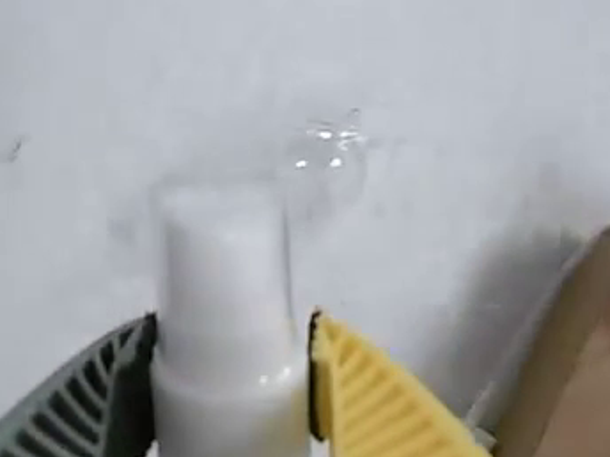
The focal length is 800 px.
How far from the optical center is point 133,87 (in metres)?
0.35

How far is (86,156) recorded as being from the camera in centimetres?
33.6

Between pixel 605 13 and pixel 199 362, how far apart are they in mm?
340

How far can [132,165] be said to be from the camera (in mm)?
339

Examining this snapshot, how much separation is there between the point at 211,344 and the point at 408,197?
0.25 m

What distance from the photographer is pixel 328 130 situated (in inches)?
13.98

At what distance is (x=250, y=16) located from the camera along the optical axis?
1.191 ft

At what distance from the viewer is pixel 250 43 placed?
0.36 meters

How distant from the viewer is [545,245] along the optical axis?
359mm

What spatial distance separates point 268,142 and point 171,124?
0.142ft

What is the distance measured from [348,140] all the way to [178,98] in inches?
3.05

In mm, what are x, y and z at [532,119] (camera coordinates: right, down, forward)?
(103, -50, 372)

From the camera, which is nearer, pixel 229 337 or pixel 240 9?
pixel 229 337

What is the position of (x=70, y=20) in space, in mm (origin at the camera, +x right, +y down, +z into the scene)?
(-104, -93, 350)

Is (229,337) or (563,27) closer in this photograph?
(229,337)

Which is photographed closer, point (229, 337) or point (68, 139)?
point (229, 337)

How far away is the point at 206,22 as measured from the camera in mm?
360

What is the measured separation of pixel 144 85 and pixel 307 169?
3.18 inches

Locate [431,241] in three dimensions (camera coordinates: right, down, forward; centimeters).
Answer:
(5.5, 0.6, 35.1)

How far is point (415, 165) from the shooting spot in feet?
1.18

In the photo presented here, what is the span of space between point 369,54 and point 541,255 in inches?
4.63
